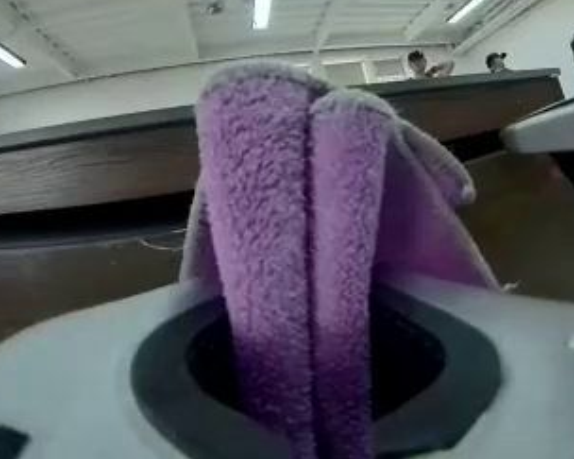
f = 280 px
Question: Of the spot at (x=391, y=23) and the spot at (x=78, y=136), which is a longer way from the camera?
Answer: spot at (x=391, y=23)

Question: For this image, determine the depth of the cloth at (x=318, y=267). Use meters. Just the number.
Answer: 0.08

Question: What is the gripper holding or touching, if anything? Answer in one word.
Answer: Cloth

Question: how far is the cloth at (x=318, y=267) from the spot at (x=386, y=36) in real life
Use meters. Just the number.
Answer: 5.40

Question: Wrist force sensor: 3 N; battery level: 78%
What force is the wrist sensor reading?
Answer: 3 N

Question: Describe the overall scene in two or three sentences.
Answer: A fuzzy purple cloth with a greyish edge is bunched up in the centre, in front of a dark opening in a pale grey surface. Behind it is a long, dark brown wooden ledge or table edge. In the background, people are visible in a white room with bright ceiling lights.

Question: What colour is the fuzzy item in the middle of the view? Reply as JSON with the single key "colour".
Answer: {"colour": "purple"}

